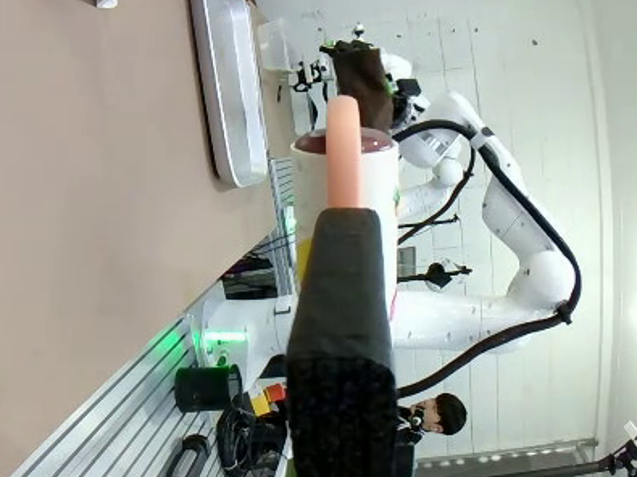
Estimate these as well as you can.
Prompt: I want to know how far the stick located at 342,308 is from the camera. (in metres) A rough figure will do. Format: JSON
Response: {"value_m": 0.11}

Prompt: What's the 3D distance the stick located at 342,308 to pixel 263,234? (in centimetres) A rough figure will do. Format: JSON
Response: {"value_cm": 103}

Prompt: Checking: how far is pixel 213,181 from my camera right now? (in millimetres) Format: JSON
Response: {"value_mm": 834}

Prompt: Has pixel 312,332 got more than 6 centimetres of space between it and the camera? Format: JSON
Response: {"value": true}

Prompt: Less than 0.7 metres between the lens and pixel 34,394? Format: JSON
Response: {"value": true}

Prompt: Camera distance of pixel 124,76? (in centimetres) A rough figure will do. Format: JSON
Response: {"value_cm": 56}

